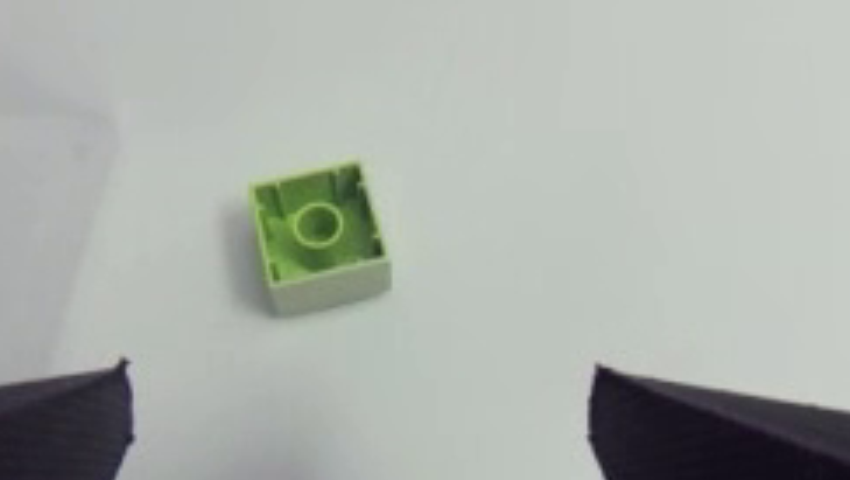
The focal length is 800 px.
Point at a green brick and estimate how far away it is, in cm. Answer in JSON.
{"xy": [320, 243], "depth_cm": 21.5}
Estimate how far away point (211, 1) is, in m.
0.281
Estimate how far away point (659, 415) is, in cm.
8.8
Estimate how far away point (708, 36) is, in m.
0.264
